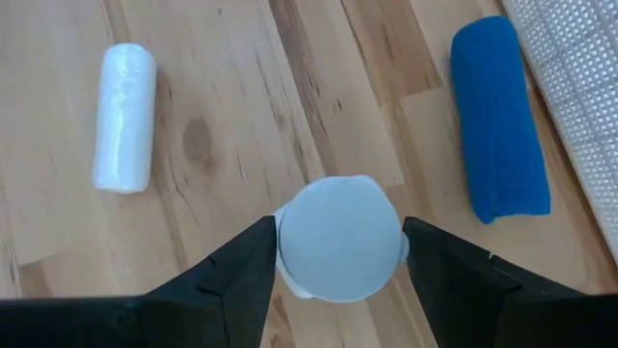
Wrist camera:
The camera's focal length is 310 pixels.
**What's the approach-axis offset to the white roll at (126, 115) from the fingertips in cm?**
6.5 centimetres

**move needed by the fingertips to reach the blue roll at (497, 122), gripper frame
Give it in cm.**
8.8 centimetres right, 2.5 centimetres up, 6.9 centimetres forward

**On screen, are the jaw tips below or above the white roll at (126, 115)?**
below

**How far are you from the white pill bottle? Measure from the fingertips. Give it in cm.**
1.7 centimetres

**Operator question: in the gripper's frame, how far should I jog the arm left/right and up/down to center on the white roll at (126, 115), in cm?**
10.7 centimetres left, 2.9 centimetres up

